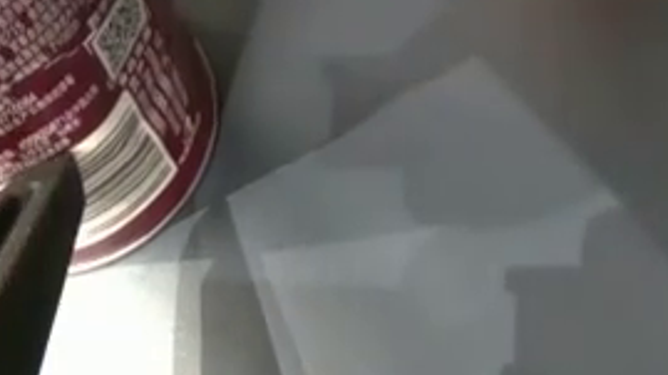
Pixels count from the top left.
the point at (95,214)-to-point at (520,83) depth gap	24 millimeters
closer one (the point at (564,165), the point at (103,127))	the point at (103,127)
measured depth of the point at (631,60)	171 millimeters
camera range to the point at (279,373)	154 millimeters
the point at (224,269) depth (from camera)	163 millimeters
